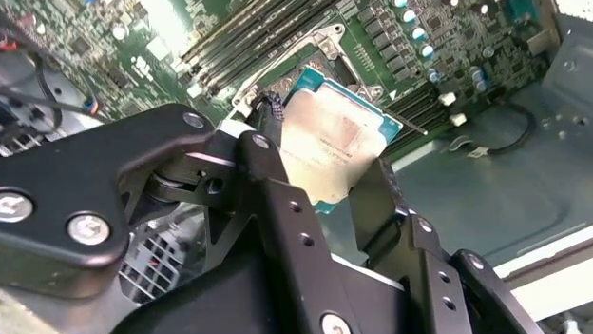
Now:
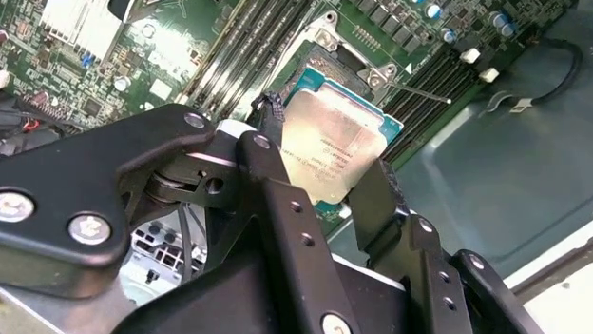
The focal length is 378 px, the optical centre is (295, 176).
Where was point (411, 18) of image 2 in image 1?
[407, 51]
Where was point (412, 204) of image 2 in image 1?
hidden
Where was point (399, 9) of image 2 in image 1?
[399, 40]
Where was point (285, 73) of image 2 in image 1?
[283, 67]
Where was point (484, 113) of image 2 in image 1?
[445, 151]
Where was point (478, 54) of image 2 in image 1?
[454, 99]
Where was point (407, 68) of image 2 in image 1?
[391, 94]
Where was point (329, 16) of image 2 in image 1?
[337, 28]
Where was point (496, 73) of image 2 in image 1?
[464, 119]
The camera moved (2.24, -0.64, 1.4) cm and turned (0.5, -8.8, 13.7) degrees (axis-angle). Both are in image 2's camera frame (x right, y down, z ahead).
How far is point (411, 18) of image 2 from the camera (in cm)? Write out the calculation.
Match in image 1: (407, 51)
Lens distortion: small
Corrected for the turn = (407, 51) rotated by (-0.5, 8.8, -13.7) degrees = (438, 17)
Disparity in x = 438 − 411 = 27 px
Pixels from centre = 438 − 295 = 143 px
Depth = (focal length × move right − pixels from centre × move ahead) ÷ disparity = (378 × 2.24 − 143 × 1.4) ÷ 27 = (846.72 − 200.2) ÷ 27 = 646.52 ÷ 27 = 23.9 cm
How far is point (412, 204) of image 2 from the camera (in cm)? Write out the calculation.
Match in image 1: hidden, so can't triangulate
Estimated depth ≈ 27.2 cm
